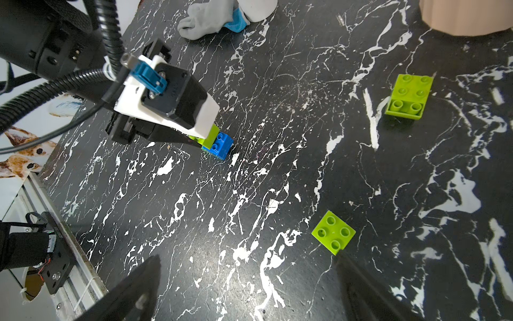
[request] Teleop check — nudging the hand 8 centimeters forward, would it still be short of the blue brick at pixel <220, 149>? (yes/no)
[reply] yes
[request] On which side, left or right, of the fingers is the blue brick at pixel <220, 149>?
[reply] Left, judging by the image.
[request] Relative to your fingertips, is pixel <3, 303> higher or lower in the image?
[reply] Pixel <3, 303> is lower in the image.
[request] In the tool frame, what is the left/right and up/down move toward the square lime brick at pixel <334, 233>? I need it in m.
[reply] The gripper should go 0.089 meters right and 0.060 meters down.
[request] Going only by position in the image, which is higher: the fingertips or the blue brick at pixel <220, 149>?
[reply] In the image, the blue brick at pixel <220, 149> appears higher than the fingertips.
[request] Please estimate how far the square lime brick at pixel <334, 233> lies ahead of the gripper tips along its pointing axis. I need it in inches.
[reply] Around 3.0 inches to go.
